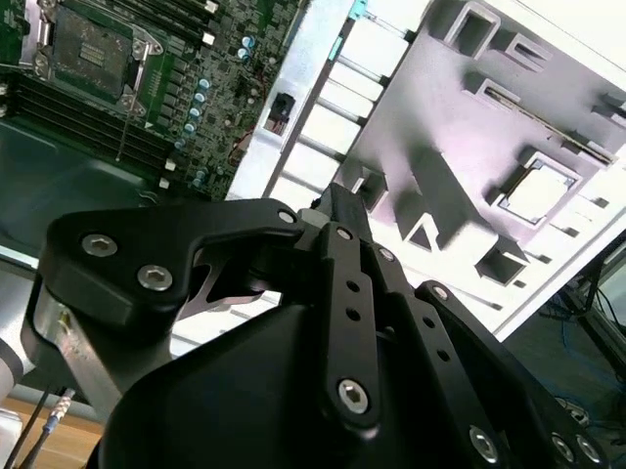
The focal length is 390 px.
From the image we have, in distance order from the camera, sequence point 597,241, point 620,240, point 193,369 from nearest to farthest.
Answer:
point 193,369, point 597,241, point 620,240

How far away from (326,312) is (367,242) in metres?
0.053

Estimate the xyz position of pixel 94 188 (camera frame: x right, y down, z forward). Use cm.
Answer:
(-19.0, -3.8, 33.6)

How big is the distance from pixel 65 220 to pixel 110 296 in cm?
2.1

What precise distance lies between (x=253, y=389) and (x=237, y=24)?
0.303 m

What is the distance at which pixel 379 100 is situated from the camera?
0.343 meters

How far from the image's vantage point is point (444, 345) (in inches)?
3.59

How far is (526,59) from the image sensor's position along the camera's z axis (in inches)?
11.66

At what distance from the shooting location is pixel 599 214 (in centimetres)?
39.5

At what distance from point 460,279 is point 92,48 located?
1.399ft

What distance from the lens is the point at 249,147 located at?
19.4 cm

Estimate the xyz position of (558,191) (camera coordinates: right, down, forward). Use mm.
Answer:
(231, -38, 359)

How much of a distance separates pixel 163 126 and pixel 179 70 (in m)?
0.052

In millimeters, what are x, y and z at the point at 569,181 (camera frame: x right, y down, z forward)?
(240, -47, 357)

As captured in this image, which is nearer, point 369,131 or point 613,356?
point 369,131

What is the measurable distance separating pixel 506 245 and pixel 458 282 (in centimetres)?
8.1

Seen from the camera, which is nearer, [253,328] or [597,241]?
[253,328]

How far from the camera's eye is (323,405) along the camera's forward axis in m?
0.062

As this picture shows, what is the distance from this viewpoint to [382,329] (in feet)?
0.343

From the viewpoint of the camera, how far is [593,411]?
186.0 centimetres

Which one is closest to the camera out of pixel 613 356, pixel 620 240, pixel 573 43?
pixel 573 43

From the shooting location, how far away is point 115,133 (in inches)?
13.65

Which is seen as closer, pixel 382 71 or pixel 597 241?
pixel 382 71
